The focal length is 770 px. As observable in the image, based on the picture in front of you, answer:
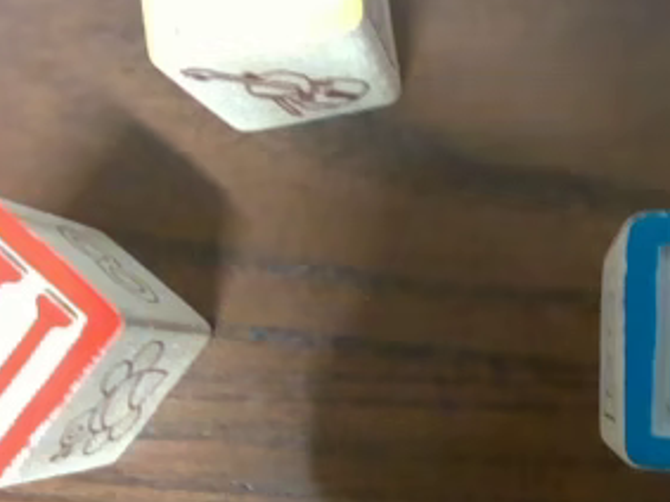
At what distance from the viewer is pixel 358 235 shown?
13.0cm

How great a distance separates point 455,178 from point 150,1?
53 mm

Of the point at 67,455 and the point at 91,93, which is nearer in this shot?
the point at 67,455

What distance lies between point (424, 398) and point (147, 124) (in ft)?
0.23

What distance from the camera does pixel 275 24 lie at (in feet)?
0.35

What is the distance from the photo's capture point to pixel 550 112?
0.411 feet

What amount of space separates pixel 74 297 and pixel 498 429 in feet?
0.21

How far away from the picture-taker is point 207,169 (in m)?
0.14

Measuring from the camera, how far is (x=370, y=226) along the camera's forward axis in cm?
13.0

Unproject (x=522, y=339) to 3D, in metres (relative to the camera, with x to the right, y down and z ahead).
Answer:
(0.030, 0.014, 0.120)

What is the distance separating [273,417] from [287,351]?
11mm

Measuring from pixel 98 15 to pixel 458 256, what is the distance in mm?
81

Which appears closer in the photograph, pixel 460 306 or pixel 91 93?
pixel 460 306

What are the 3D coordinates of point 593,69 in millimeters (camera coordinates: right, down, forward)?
(43, -30, 125)

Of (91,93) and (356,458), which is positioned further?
(91,93)

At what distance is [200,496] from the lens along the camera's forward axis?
129 mm

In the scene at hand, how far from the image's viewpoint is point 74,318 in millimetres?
107

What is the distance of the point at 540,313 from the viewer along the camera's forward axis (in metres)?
0.12

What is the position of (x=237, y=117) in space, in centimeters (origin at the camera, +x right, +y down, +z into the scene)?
(-1.5, -2.2, 13.1)

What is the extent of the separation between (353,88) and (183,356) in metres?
0.05

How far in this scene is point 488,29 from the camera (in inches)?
5.13
